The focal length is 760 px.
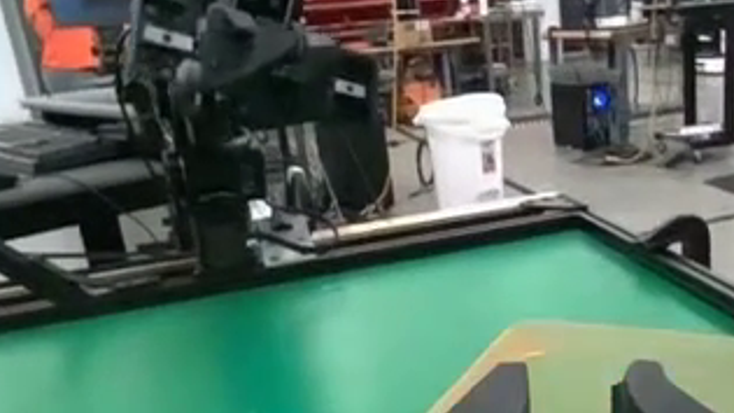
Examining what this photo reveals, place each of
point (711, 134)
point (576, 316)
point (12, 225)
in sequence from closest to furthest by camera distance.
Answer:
1. point (576, 316)
2. point (12, 225)
3. point (711, 134)

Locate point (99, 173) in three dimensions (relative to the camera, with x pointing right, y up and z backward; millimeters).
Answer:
(-369, 42, -1152)

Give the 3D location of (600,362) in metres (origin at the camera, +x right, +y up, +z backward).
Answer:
(0.126, -0.085, -0.393)

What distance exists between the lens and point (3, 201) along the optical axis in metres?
1.061

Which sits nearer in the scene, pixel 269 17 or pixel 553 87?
pixel 269 17

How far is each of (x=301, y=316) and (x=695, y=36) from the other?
13.925ft

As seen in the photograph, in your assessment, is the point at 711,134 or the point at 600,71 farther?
the point at 600,71

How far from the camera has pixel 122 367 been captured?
61.5cm

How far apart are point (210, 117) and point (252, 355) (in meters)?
0.204

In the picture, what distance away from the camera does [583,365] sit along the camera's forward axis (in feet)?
1.303

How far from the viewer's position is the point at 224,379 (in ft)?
1.857

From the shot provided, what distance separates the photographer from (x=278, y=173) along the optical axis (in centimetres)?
86.4

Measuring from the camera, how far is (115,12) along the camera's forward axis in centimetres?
149.9

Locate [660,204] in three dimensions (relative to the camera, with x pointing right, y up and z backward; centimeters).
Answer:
(148.7, 1.7, -367.0)

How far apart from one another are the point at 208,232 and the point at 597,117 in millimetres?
4522

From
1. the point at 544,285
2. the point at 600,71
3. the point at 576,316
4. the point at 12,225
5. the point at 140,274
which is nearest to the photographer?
the point at 576,316

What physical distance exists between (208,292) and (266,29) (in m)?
0.303

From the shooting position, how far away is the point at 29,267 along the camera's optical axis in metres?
0.725

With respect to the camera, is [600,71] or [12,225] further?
[600,71]

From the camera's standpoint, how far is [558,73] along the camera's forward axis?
510.5 centimetres

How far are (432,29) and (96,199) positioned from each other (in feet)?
14.422

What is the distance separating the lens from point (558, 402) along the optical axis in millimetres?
403

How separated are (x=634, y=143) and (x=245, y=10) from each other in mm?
4567
